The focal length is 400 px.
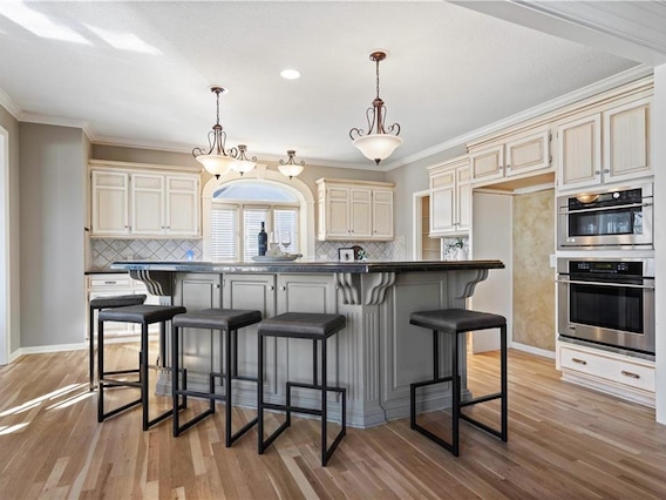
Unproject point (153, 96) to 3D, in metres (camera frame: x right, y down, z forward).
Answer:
(-1.82, -1.55, 4.03)

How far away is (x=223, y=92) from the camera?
3.88 meters

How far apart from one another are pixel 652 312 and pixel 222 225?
17.5ft

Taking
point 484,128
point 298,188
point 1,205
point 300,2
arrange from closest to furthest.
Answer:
point 300,2 → point 1,205 → point 484,128 → point 298,188

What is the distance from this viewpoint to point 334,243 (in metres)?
6.90

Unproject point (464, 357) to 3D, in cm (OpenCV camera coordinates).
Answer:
(101, 83, 311)

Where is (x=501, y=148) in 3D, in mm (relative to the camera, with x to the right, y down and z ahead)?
(1800, -1086, 4333)

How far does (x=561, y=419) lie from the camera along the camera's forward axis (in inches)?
111

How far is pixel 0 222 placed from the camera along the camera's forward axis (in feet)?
13.5

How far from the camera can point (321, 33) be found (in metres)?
2.86

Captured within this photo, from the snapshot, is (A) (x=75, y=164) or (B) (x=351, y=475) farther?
(A) (x=75, y=164)

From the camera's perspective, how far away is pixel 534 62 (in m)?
3.38

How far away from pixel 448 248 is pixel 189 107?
3.88 meters

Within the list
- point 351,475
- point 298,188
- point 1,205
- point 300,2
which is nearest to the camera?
point 351,475

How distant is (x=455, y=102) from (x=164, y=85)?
2910 millimetres

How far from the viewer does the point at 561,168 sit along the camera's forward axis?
3.69m

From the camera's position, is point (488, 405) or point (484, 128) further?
point (484, 128)

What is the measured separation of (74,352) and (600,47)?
5.72 metres

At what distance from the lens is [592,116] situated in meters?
3.44

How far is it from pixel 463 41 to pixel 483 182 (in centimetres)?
188

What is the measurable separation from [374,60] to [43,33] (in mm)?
2444

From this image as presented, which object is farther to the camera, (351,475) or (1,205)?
(1,205)

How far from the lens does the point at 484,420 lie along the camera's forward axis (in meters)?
2.78
